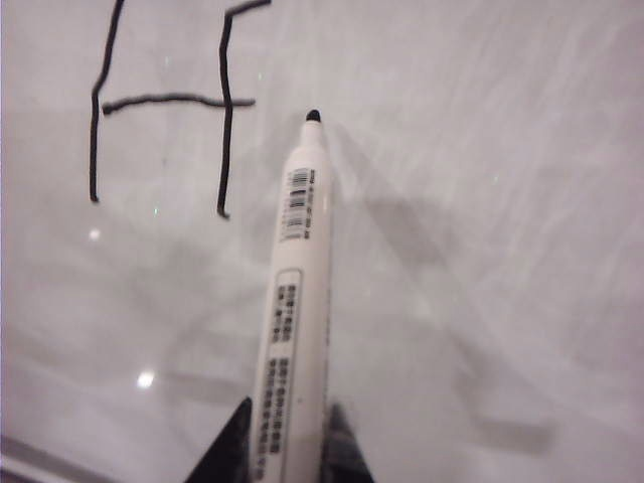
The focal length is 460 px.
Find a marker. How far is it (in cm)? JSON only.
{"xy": [289, 401], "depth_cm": 8.7}
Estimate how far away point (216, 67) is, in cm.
15.7
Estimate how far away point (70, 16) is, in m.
0.161
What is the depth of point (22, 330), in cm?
25.4
